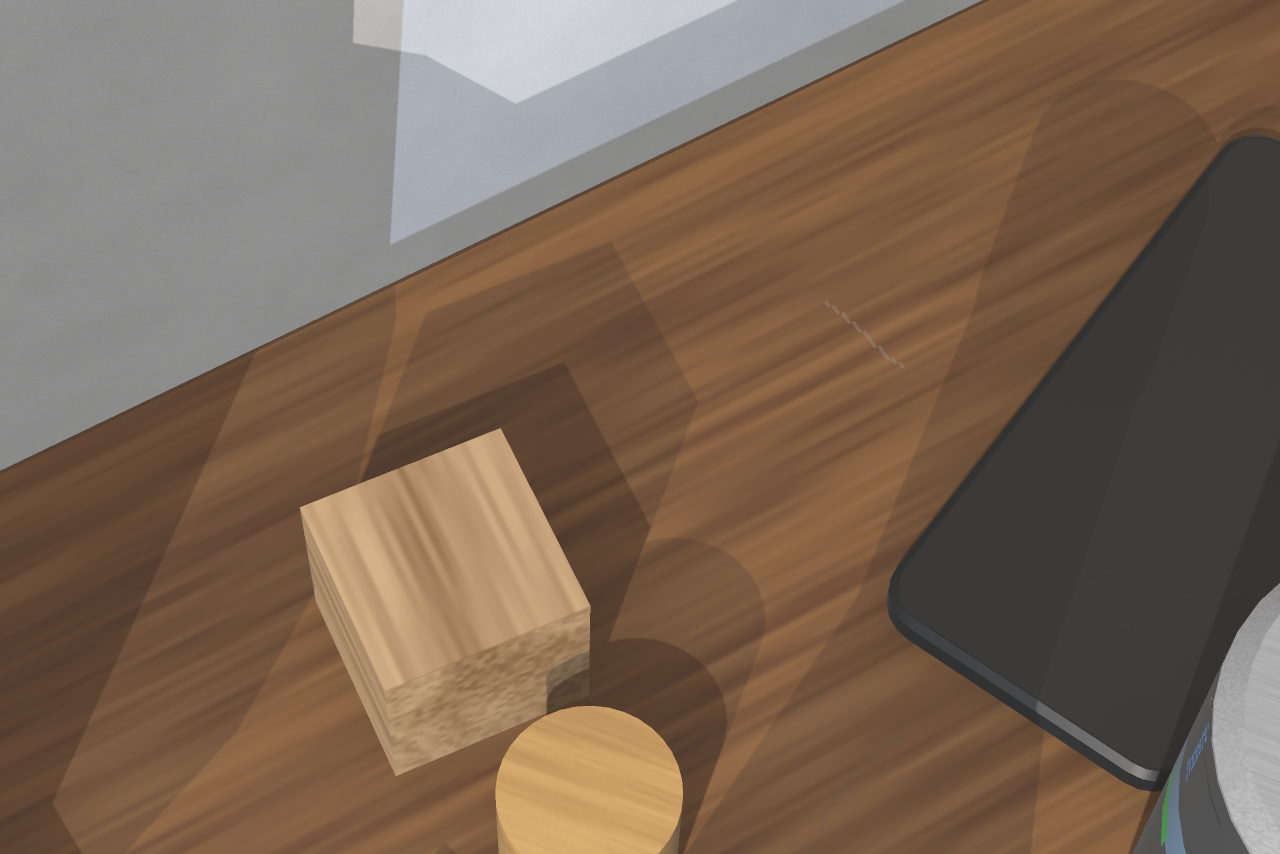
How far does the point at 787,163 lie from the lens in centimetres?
63.4

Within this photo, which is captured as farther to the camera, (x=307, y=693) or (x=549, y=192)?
(x=549, y=192)

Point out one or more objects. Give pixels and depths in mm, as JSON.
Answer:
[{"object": "phone", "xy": [1127, 495], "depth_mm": 588}]

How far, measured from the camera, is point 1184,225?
619 mm

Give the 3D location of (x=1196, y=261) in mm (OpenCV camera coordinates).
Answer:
(115, -34, 614)

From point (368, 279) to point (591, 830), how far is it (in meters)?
0.234

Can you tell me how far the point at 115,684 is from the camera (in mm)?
572

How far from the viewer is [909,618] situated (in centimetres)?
57.4

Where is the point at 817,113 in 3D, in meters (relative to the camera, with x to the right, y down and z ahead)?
(0.038, -0.067, 0.640)

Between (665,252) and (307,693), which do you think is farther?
(665,252)

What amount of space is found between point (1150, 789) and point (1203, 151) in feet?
0.490

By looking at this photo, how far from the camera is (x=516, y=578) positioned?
540mm

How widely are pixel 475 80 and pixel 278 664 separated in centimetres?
16.7

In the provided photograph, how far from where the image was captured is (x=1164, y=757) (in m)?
0.561

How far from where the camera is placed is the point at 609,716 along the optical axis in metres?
0.537

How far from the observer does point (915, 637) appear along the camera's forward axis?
0.576 metres

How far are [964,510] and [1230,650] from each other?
12.6cm

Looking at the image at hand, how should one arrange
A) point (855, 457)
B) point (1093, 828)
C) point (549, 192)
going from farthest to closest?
1. point (549, 192)
2. point (855, 457)
3. point (1093, 828)
